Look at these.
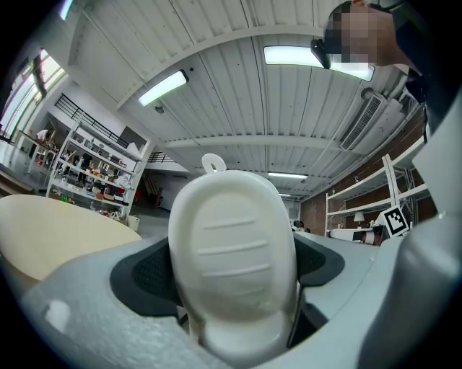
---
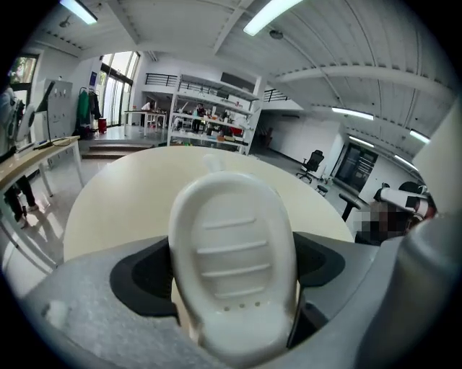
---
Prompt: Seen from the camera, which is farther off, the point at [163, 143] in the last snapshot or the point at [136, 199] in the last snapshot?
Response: the point at [163, 143] in the last snapshot

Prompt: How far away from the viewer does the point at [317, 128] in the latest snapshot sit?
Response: 12.7 ft

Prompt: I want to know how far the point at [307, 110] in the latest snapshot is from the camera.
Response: 10.8 ft

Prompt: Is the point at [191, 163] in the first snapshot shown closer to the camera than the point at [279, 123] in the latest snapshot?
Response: yes

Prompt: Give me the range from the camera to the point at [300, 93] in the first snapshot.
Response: 3.9 ft

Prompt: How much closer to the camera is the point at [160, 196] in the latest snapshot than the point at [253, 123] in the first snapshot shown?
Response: 5.6 ft

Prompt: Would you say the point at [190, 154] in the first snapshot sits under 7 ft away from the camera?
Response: no

